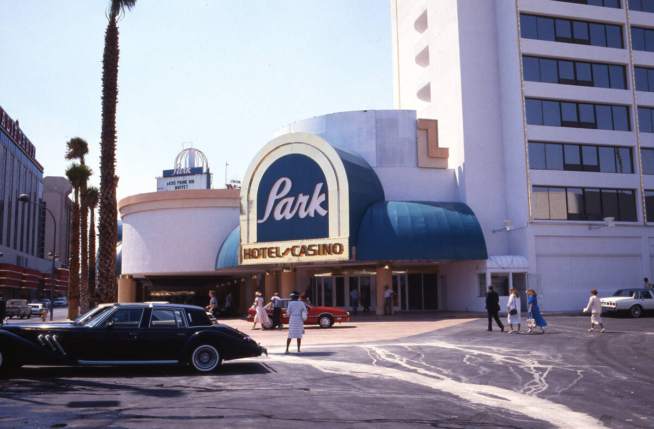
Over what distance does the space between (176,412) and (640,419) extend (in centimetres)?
665

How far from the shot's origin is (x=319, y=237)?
106 feet

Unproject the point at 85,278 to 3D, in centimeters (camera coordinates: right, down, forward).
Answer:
(-1668, 443, 3909)

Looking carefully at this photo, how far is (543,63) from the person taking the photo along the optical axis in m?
36.0

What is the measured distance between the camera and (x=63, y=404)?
8773 mm

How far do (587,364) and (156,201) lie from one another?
33.9 m

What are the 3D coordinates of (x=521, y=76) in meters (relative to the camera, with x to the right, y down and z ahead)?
(12.14, -8.61, 35.22)

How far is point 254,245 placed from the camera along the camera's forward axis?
112 feet

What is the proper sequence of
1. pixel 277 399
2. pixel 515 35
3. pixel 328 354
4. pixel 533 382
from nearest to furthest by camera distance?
pixel 277 399 → pixel 533 382 → pixel 328 354 → pixel 515 35

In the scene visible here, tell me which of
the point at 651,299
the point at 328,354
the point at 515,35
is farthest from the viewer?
the point at 515,35

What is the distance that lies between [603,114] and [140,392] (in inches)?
1398

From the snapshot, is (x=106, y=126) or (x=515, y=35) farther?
(x=515, y=35)

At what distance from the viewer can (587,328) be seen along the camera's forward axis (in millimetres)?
22906

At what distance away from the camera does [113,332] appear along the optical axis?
39.4 ft

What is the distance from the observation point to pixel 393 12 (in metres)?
49.7

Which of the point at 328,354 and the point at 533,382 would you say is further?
the point at 328,354

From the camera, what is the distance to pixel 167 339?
1222 centimetres

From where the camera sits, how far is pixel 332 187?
31984mm

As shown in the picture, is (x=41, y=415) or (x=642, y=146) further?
(x=642, y=146)

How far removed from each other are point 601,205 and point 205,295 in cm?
5291

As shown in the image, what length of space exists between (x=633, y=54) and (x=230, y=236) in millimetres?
29505

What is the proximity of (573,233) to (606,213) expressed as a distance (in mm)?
3078

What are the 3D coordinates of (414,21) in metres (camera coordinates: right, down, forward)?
(6.96, -15.33, 44.97)
